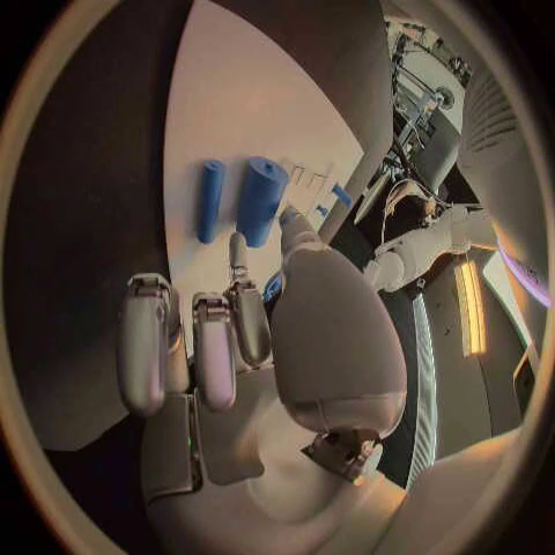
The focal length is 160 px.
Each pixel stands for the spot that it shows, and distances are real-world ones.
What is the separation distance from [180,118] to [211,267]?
0.392ft

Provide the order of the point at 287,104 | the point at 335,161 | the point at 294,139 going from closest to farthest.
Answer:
the point at 287,104 < the point at 294,139 < the point at 335,161

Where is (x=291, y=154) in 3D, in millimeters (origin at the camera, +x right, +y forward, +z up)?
(18, 134, 96)

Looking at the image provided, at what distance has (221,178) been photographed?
0.082 metres

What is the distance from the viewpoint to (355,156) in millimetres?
259

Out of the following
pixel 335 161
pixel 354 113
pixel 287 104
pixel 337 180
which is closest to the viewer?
pixel 287 104

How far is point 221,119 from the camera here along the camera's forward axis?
69 millimetres

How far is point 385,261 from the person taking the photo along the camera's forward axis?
38.8cm

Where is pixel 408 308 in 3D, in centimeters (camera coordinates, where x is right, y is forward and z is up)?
(238.2, 211.6, -43.2)

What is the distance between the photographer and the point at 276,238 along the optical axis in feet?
0.766

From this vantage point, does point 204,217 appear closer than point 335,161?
Yes

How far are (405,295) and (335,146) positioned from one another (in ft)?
10.151

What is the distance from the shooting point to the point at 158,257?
103 mm

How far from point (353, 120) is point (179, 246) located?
0.832 feet

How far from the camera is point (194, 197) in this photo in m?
0.093

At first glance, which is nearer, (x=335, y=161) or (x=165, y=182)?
(x=165, y=182)

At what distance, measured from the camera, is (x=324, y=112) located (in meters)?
0.119

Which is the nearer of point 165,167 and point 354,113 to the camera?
point 165,167

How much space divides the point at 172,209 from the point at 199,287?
89 mm

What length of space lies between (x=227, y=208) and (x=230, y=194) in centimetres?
1.1

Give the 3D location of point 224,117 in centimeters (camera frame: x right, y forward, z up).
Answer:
(-2.8, 7.0, 7.4)

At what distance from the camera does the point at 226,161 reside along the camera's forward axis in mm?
92
